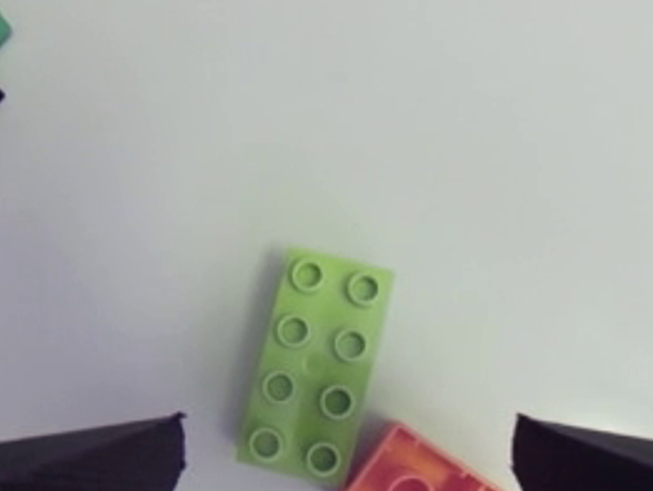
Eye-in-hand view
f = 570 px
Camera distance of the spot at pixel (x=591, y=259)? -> Roughly 0.178m.
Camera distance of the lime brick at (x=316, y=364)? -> Roughly 0.153m.
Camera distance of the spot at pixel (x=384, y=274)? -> Roughly 0.160m.
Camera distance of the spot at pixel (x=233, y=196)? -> Roughly 0.187m.
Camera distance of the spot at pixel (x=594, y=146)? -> Roughly 0.190m.
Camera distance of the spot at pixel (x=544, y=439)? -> Roughly 0.095m.
